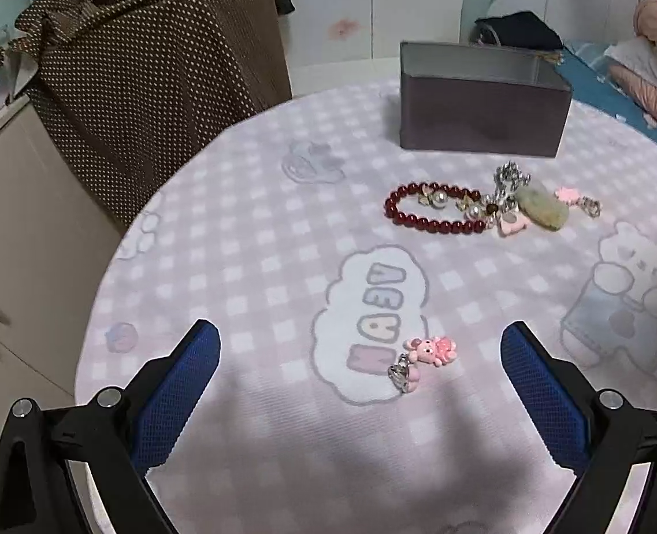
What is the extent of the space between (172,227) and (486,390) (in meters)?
0.232

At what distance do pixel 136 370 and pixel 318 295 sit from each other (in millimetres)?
117

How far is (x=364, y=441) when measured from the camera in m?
0.146

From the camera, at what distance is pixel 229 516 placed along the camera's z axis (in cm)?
12.7

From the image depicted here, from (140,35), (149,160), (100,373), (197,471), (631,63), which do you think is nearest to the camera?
(197,471)

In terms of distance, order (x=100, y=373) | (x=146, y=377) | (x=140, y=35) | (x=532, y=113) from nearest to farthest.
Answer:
(x=146, y=377) → (x=100, y=373) → (x=532, y=113) → (x=140, y=35)

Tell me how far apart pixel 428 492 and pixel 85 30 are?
0.810 metres

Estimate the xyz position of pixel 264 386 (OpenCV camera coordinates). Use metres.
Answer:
(-0.032, 0.060, 0.168)

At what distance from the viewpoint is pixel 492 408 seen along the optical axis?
14.5 centimetres

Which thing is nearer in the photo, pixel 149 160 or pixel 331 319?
pixel 331 319

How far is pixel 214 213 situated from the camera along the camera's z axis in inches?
9.94

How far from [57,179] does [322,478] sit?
2.736 feet

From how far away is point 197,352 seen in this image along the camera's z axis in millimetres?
102

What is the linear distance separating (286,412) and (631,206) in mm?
293

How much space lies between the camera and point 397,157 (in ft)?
0.889

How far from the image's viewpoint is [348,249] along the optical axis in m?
0.217

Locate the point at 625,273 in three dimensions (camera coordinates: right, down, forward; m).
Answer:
(0.193, 0.011, 0.173)

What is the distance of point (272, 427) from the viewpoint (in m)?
0.154

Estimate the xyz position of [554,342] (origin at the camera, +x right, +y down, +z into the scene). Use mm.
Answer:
(118, 44, 159)

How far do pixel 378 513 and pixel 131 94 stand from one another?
0.743 m

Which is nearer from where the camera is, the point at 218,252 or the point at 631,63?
the point at 218,252

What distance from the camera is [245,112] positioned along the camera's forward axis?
1.987 feet

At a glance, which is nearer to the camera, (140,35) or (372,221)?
(372,221)
